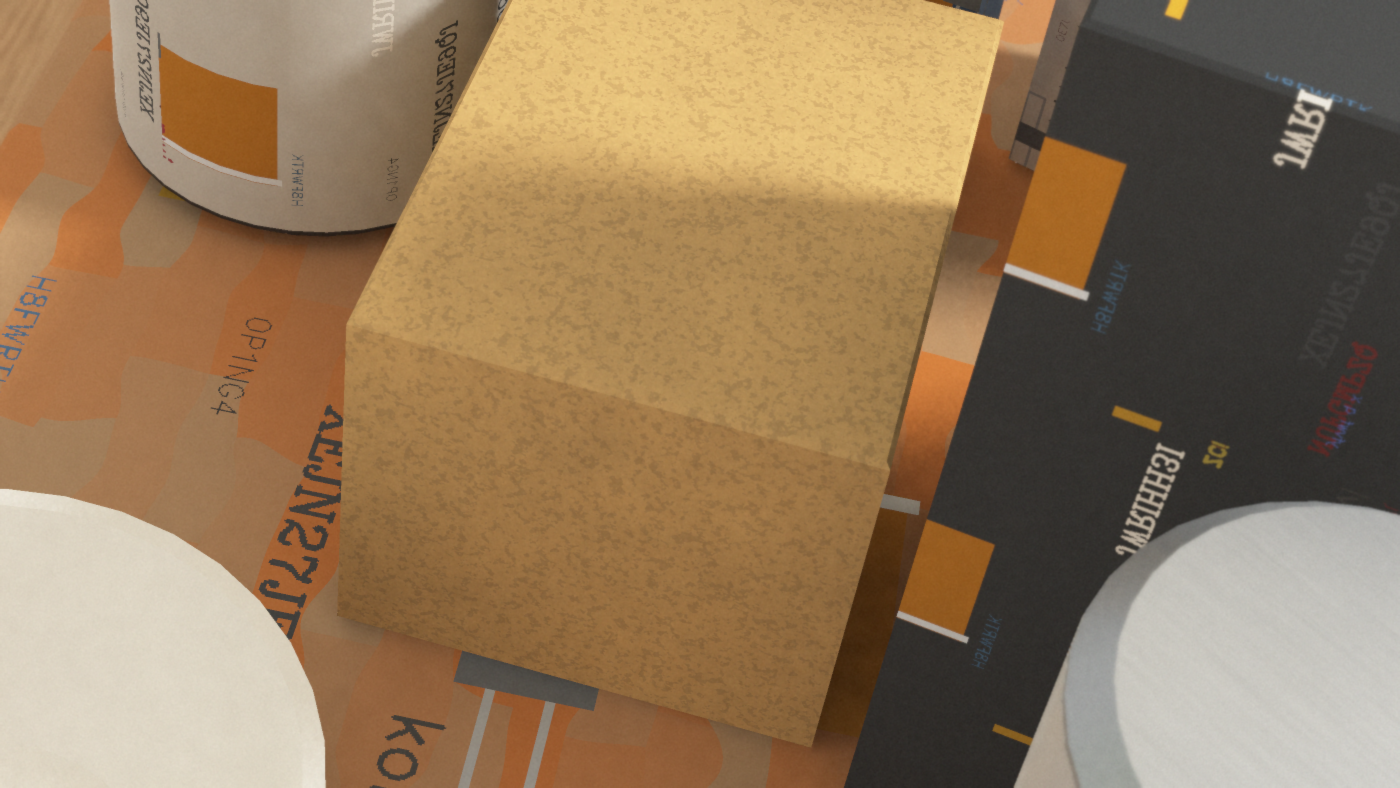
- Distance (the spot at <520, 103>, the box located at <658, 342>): 5.3 cm
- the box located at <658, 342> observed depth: 33.6 cm
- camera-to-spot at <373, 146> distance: 41.9 cm
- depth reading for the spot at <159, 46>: 41.1 cm
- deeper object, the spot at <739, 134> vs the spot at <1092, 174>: The spot at <739, 134>
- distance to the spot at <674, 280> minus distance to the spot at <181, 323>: -7.4 cm
